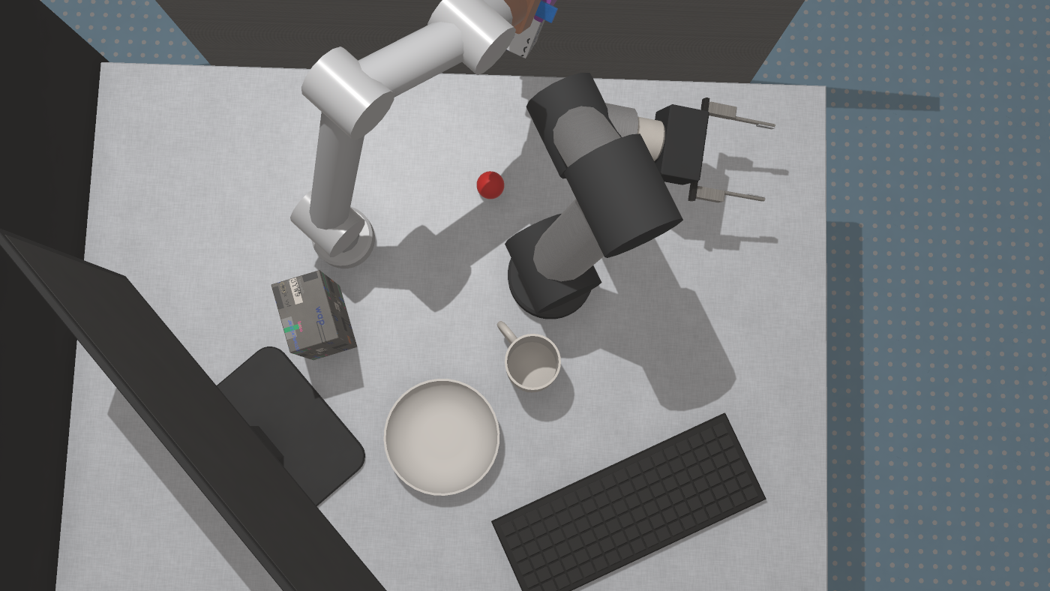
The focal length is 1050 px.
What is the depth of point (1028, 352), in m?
2.087
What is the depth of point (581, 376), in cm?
147.4
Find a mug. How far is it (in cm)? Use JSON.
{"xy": [530, 360], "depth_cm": 147.2}
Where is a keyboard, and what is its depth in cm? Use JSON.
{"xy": [629, 508], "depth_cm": 143.8}
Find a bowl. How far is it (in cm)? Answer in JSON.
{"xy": [441, 436], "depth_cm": 145.9}
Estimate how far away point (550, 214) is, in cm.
150.3
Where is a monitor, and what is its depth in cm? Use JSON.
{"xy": [214, 424], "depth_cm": 120.4}
